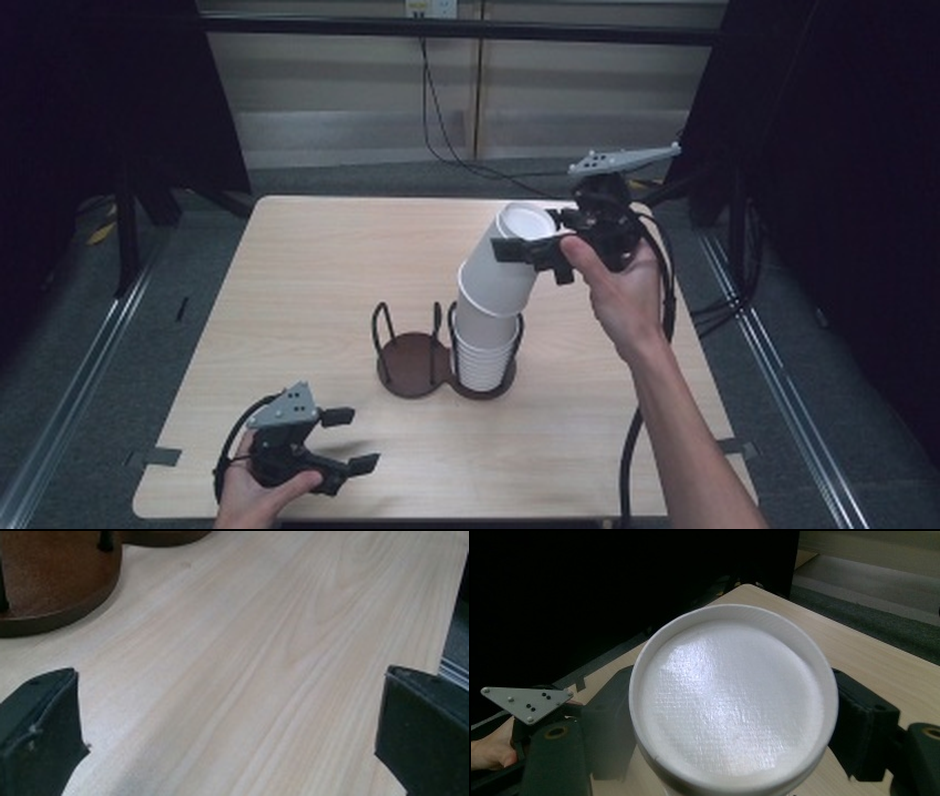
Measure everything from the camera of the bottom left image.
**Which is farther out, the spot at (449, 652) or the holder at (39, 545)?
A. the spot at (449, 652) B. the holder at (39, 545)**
A

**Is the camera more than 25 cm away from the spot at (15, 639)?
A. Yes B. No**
B

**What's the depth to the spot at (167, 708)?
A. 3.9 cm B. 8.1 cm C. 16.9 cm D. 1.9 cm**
C

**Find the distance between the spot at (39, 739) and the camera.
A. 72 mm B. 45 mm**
A

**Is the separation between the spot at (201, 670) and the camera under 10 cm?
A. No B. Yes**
A

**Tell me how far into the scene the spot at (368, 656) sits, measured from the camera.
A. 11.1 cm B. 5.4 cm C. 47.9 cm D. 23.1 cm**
D

